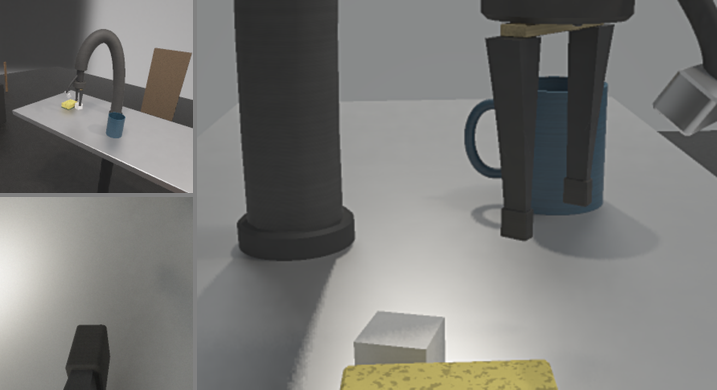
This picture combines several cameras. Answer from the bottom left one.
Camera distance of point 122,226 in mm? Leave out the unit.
145
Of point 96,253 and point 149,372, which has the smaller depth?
point 96,253
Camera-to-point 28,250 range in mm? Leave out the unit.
162
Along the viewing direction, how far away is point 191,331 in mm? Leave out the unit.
184
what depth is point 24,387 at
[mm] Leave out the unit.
241
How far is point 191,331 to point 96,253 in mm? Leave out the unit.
83
